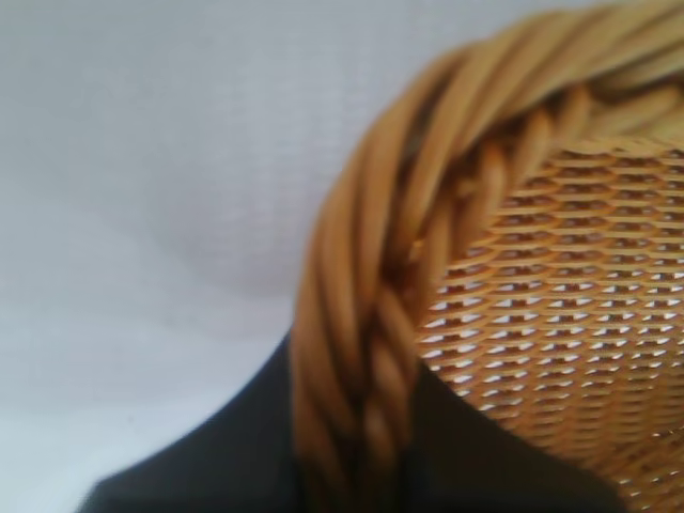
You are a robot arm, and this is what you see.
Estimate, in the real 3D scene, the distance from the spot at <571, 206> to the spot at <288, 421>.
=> 13.5 centimeters
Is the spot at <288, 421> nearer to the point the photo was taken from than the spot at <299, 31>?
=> yes
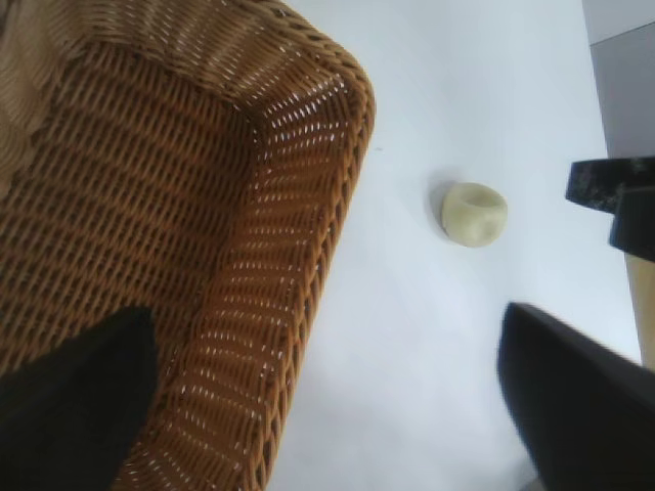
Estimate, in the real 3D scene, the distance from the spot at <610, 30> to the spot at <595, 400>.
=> 78.3 centimeters
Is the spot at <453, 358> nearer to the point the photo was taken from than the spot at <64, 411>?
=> no
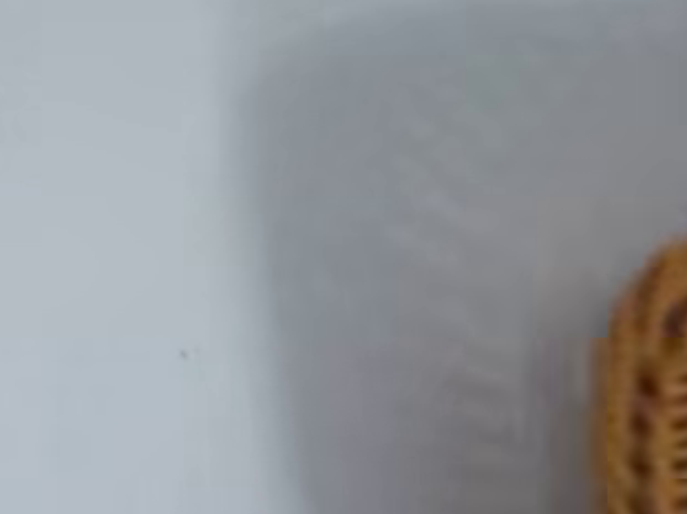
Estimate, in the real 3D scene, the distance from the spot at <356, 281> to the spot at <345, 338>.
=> 1.5 centimeters
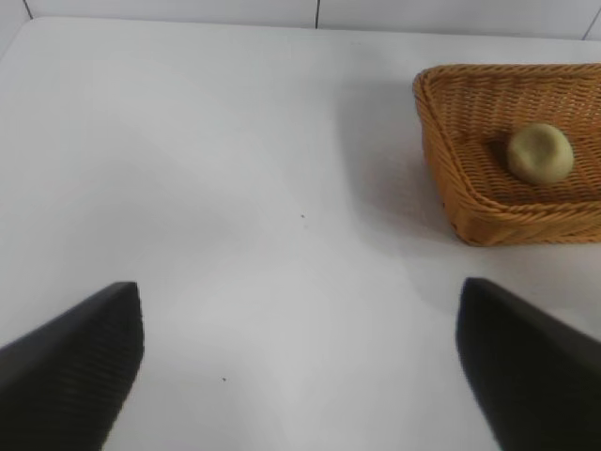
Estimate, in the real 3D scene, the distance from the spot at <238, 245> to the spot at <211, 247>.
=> 2.4 centimeters
